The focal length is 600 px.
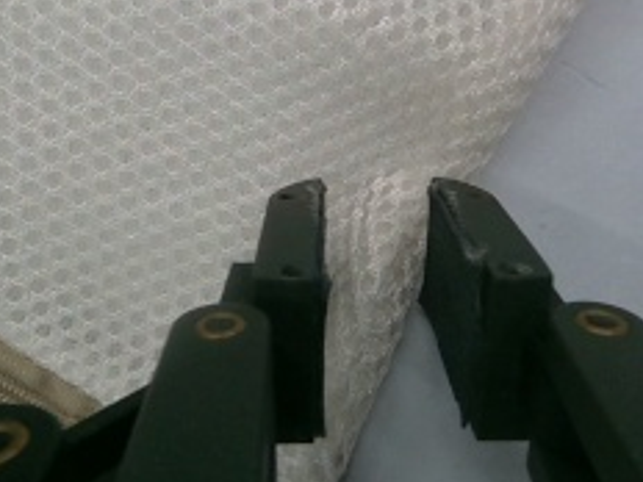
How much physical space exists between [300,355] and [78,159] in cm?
6.1

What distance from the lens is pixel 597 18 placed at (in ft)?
0.418

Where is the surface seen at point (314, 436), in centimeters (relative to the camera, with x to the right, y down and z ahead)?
(-0.1, 2.5, 7.9)

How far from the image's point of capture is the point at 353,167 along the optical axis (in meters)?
0.102

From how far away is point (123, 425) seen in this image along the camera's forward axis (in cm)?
6.7

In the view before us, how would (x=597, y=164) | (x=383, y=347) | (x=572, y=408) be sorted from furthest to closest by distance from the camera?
1. (x=597, y=164)
2. (x=383, y=347)
3. (x=572, y=408)

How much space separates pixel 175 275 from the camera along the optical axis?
0.104 meters

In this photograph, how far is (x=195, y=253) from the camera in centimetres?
10.4

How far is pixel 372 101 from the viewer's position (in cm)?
10.1

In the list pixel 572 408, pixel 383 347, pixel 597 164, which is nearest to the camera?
pixel 572 408

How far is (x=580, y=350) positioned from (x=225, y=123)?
2.70 inches

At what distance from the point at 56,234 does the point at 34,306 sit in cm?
1.3

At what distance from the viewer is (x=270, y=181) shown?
104 mm

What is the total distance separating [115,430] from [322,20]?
0.232 feet

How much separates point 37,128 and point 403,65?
0.221 feet

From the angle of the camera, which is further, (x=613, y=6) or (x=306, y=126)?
(x=613, y=6)

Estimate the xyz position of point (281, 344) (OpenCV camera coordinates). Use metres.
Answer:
(-0.005, 0.013, 0.075)

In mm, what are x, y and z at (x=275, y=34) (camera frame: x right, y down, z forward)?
(-8, -36, 102)

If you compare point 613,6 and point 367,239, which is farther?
point 613,6

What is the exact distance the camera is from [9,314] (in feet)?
0.353

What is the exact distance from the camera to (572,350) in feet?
0.212

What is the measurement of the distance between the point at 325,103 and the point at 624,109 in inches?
2.51
